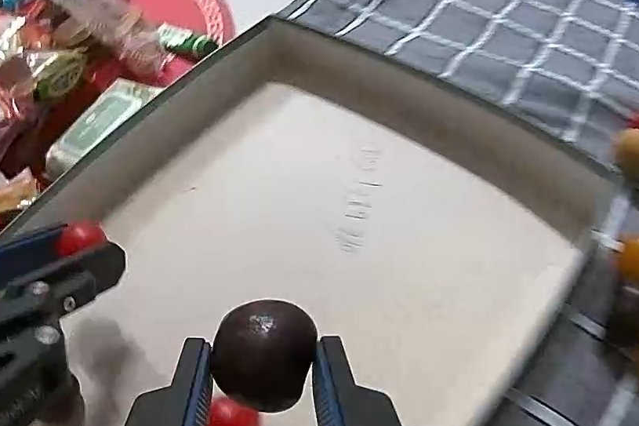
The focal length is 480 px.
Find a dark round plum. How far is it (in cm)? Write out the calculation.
Position in the image: (264, 342)
Opposite edges: (244, 404), (280, 301)
Size in pixels = sqrt((280 - 244)^2 + (404 - 301)^2) = 109 px
Actual size: about 2.8 cm
Depth = focal length * actual size / size in pixels = 480 * 2.8 / 109 = 12.3 cm
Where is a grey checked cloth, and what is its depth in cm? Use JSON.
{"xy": [582, 416], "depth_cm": 14.3}
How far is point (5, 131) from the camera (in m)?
0.510
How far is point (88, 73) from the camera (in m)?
0.639
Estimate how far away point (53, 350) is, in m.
0.112
